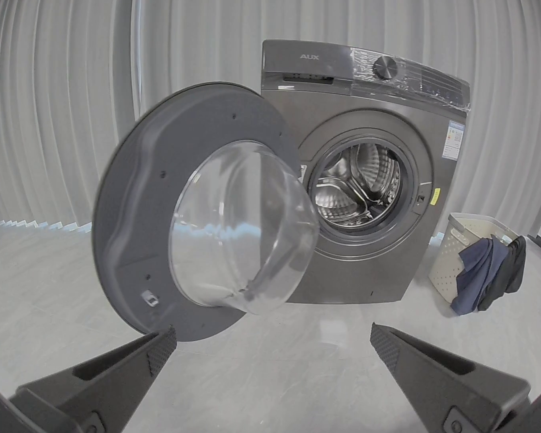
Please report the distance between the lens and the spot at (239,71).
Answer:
869 millimetres
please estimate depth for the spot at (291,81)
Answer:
442 millimetres
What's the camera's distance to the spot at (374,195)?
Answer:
795 millimetres
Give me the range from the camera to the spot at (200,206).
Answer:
248 millimetres
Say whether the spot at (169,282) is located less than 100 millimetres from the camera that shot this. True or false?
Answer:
false
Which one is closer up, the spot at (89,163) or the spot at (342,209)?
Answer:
the spot at (342,209)
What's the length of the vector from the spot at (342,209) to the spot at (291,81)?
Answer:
588 millimetres
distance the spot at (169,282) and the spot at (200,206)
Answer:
111 millimetres
